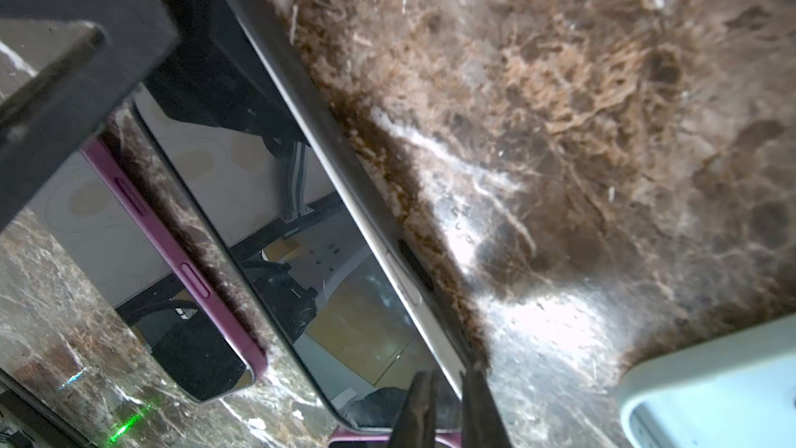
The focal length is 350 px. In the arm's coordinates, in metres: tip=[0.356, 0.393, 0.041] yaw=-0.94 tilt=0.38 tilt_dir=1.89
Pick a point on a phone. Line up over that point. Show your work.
Phone: at (295, 214)
Where the gripper would land: (464, 343)
Offset right in the image ~ -0.063 m
Offset up in the image ~ 0.031 m
Image right, in the arm's axes = (cos(yaw), sin(yaw)) = (cos(-0.94), sin(-0.94)) = (0.590, -0.808)
Image up, in the arm's axes = (-sin(yaw), cos(yaw)) = (0.808, 0.590)
Move = offset right * image right + offset up * image up = -0.063 * (0.590, -0.808) + 0.031 * (0.808, 0.590) = (-0.012, 0.069) m
Target = tip + move = (0.356, 0.393) + (-0.012, 0.069) = (0.344, 0.462) m
Distance to move = sqrt((-0.012)**2 + 0.069**2) = 0.070 m
Lined up before the move (within 0.02 m)? 0.070 >= 0.02, so no
